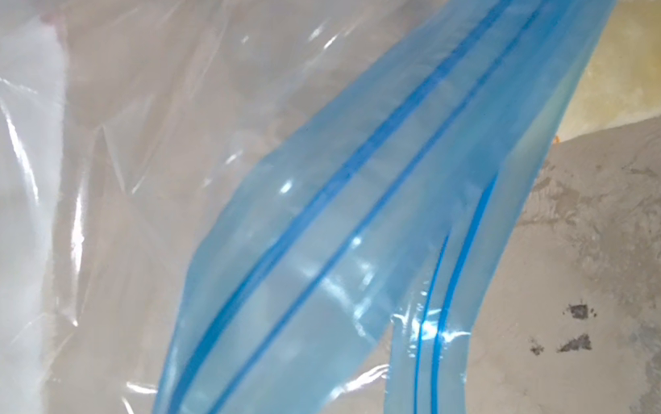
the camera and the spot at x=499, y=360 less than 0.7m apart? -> Yes.
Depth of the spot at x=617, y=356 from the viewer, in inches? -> 14.6
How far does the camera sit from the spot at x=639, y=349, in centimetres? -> 37.9
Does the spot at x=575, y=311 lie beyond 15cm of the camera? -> Yes.
